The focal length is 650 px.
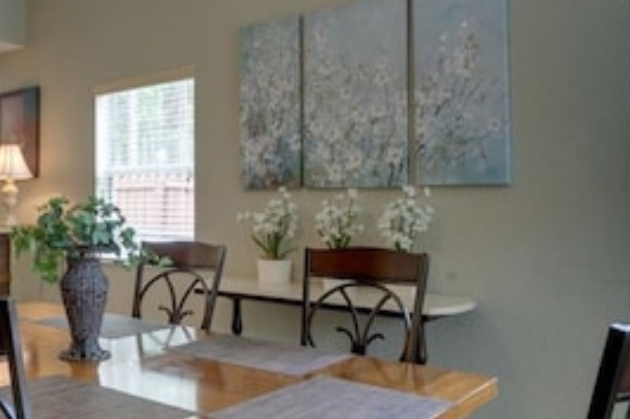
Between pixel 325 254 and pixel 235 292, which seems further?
pixel 235 292

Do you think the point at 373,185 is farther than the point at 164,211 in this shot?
No

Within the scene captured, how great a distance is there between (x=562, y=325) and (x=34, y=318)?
2.18 m

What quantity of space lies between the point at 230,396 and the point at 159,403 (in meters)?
0.18

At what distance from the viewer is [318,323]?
3475 millimetres

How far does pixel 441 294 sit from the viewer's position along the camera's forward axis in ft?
10.7

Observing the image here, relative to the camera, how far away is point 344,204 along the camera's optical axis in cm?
347

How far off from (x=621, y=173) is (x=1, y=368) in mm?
2469

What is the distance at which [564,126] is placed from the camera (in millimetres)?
3043

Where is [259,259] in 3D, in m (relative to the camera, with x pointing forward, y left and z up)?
(3.55, 0.33, -0.27)

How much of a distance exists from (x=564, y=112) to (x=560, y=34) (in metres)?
0.33

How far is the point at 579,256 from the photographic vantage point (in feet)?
9.96

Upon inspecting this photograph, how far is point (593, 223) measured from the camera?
3010 millimetres

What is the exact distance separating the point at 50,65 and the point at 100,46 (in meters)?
0.58

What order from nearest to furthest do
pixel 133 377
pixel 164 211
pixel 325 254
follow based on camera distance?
pixel 133 377
pixel 325 254
pixel 164 211

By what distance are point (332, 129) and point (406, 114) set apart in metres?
0.38

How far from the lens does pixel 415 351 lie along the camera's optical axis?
2.30 metres

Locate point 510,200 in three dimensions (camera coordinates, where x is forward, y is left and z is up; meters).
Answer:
(3.16, -0.79, 0.05)

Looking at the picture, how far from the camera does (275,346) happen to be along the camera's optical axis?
205 centimetres

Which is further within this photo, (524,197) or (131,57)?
(131,57)

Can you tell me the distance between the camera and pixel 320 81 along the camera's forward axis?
350 cm

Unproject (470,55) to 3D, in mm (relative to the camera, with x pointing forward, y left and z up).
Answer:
(3172, -645, 695)

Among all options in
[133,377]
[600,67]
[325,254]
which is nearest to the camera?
[133,377]
